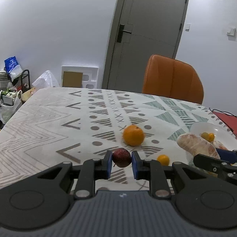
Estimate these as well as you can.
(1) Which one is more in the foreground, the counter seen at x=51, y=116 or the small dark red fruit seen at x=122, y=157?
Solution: The small dark red fruit, by the look of it.
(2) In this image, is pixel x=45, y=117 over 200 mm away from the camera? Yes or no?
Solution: Yes
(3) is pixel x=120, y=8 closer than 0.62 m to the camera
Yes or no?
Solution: No
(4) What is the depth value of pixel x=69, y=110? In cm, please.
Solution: About 33.3 cm.
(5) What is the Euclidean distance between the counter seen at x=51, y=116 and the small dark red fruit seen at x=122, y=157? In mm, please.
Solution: Best guess: 239 mm.
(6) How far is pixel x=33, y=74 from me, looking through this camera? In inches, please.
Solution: I'd estimate 56.9 in.
